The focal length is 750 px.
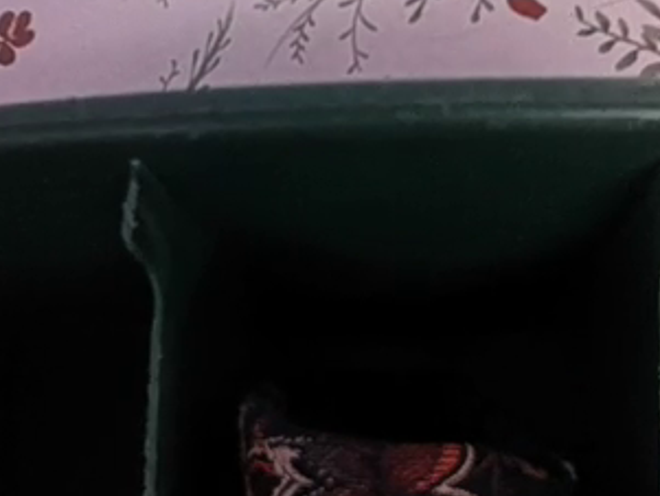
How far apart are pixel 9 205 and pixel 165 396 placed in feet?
0.112

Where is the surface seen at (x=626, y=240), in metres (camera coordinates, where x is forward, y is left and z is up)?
(0.088, -0.037, 0.001)

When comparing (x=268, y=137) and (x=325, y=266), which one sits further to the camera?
(x=325, y=266)

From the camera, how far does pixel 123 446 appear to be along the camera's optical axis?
0.491ft

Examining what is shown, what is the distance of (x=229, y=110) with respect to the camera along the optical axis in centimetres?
7.6

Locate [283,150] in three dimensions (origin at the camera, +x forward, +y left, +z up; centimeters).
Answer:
(7.8, 0.5, 1.0)

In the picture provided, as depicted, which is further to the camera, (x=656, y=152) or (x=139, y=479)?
(x=139, y=479)

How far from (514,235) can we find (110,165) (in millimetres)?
51

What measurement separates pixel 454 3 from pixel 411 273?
0.087 meters

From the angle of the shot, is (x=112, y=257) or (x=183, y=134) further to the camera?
(x=112, y=257)

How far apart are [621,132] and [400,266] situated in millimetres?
45

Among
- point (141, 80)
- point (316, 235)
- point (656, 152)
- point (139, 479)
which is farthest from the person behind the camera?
point (141, 80)

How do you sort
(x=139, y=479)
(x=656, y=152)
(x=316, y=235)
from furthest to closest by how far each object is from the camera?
(x=139, y=479) → (x=316, y=235) → (x=656, y=152)

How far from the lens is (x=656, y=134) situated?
0.229 ft

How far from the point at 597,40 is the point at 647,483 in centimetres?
11.6

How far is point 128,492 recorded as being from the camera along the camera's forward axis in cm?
14.7

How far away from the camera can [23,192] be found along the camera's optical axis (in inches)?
3.55

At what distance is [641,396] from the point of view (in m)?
0.083

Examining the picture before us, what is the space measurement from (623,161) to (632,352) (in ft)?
0.087

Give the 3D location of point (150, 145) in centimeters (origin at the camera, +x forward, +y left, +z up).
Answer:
(7.8, 1.9, 1.1)

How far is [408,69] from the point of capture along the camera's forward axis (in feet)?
0.546

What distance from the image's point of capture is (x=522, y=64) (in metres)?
0.163

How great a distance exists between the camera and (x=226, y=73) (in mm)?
173
